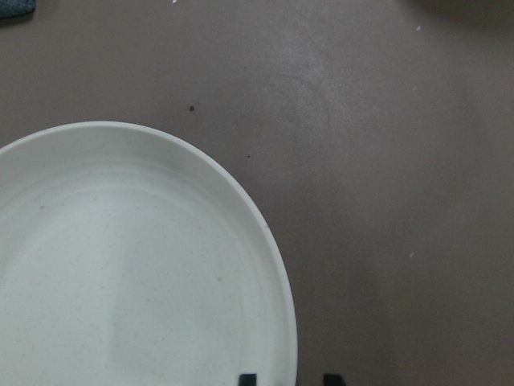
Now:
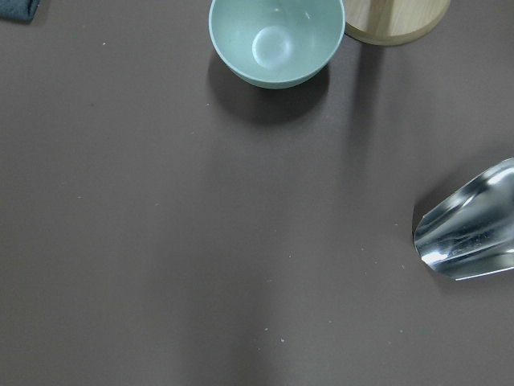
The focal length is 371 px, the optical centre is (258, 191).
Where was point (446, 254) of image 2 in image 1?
out of view
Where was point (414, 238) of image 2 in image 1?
out of view
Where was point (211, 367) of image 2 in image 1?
out of view
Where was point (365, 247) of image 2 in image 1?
out of view
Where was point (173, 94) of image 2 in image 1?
[348, 38]
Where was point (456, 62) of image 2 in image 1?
out of view
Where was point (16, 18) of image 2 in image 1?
[7, 21]
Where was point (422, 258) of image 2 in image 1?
out of view
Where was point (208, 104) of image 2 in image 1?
[425, 30]
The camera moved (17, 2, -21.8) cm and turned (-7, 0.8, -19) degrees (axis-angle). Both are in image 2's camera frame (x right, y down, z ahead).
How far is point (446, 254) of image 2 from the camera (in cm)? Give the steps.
Match in image 1: out of view, so can't triangulate
Estimated depth ≈ 36.2 cm
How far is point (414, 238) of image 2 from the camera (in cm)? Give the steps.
Match in image 1: out of view, so can't triangulate
Estimated depth ≈ 37.5 cm
